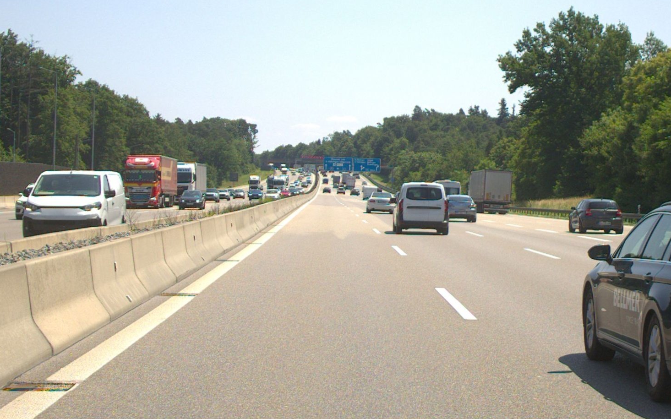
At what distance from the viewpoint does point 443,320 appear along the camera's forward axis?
1836 centimetres

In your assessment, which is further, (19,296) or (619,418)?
(19,296)

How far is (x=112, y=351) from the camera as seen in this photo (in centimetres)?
1443

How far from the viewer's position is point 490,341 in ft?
51.8

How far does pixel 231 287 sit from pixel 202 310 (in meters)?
4.23

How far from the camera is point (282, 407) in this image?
11028 mm

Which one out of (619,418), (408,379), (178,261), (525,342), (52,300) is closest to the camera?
(619,418)

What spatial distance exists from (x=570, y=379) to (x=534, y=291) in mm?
11225

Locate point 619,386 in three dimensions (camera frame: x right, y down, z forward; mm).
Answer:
(2260, 1400, 12457)

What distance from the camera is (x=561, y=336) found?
54.5 feet

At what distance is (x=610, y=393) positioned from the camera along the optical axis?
11980mm

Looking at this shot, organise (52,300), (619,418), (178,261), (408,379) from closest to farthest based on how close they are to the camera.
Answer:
(619,418)
(408,379)
(52,300)
(178,261)

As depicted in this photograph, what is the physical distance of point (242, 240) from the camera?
37199mm

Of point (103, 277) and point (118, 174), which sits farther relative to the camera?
point (118, 174)

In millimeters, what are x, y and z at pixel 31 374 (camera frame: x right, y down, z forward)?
(-2372, 1277, 12279)

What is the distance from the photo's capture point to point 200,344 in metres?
15.1

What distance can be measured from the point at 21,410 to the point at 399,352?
495 centimetres

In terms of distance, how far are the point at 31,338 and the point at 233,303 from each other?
7.65m

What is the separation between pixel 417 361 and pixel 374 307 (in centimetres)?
594

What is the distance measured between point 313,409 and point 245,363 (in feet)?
9.48

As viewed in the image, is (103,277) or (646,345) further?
(103,277)

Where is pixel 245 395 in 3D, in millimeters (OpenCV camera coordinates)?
(-670, 1375, 11700)

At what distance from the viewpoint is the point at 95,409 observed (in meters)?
10.7
